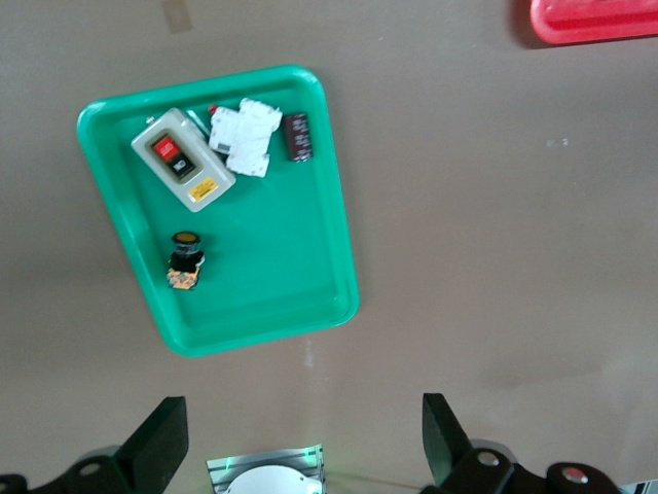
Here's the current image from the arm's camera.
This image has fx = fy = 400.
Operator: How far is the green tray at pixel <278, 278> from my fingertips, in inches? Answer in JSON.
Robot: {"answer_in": 14.9}
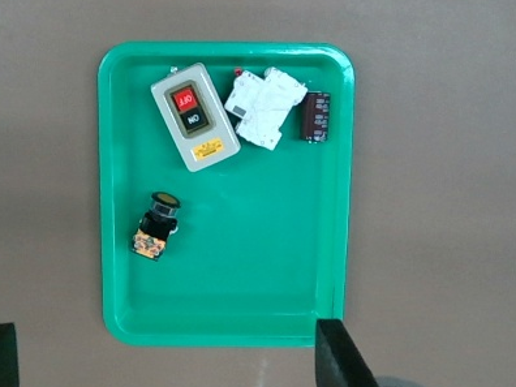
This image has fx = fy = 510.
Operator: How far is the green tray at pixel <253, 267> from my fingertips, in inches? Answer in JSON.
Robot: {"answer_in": 16.6}
